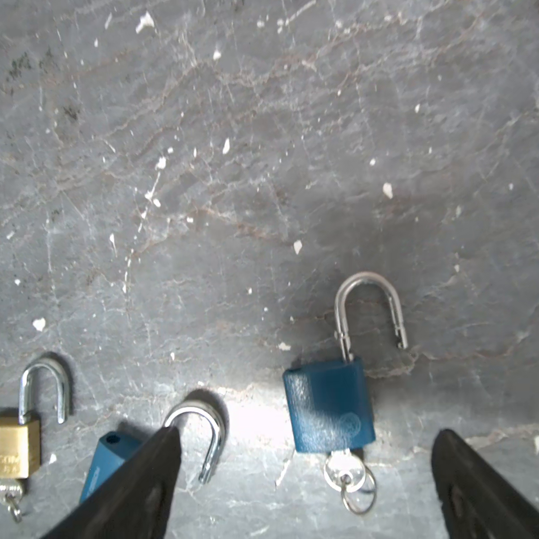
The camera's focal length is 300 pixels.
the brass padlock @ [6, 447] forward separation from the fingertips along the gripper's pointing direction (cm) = 5
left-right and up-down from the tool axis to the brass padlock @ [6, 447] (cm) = left: 16 and down: 7
